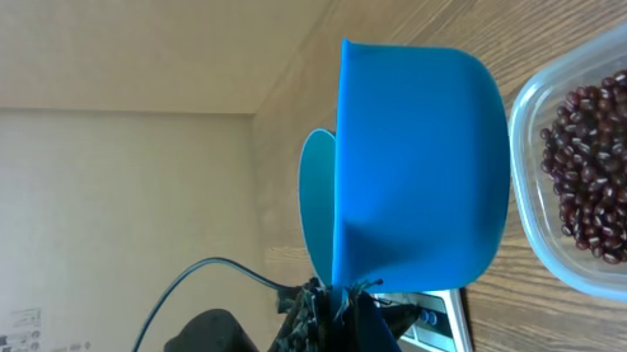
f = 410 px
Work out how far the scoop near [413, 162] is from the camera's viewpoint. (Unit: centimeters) 9.1 cm
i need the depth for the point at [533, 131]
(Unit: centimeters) 21.6 cm
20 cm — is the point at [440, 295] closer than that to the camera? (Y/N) N
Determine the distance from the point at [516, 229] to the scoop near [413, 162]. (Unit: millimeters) 263 mm
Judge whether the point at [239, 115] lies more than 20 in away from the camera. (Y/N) Y
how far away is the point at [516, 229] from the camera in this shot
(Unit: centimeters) 31.1 cm
